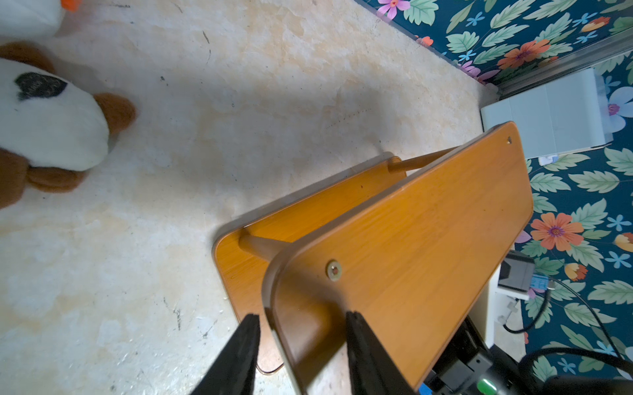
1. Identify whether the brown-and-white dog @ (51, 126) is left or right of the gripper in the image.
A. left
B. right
A
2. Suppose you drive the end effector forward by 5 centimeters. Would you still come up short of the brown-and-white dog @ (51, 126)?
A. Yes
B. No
A
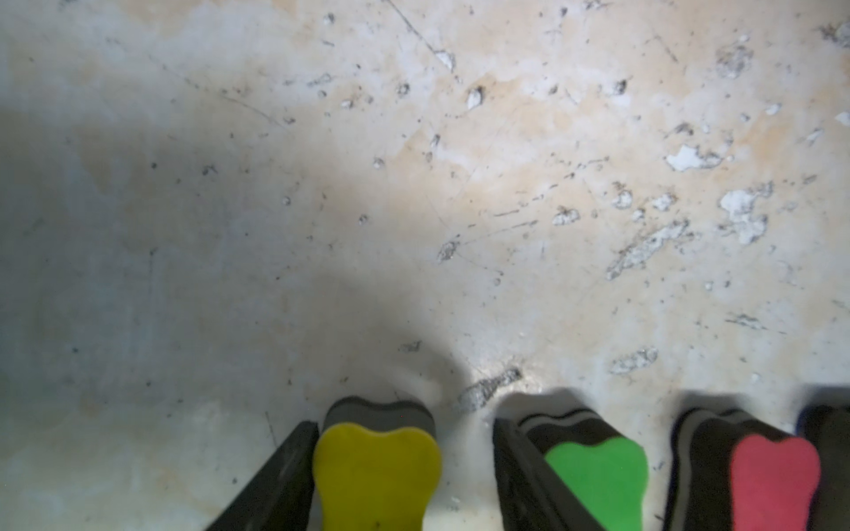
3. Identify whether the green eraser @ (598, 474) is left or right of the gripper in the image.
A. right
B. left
A
